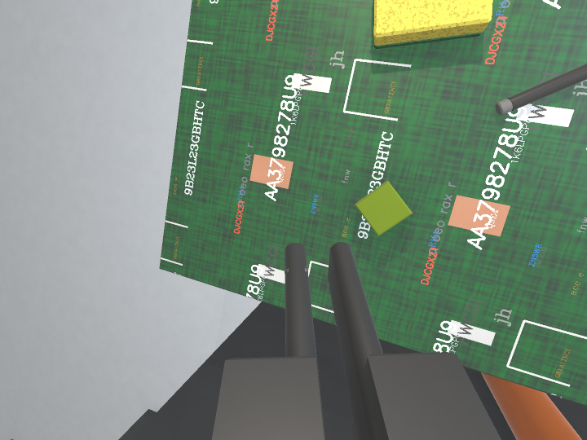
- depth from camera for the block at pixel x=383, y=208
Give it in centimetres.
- Roughly 25.8cm from the viewpoint.
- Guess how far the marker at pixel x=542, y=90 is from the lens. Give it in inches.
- 9.3in or so.
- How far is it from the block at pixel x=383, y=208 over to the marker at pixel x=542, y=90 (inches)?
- Around 5.9in, point to point.
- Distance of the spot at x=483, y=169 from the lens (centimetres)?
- The depth is 26.5cm.
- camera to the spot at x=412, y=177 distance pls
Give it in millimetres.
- Looks like 281mm.
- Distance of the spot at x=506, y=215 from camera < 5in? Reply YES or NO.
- NO.
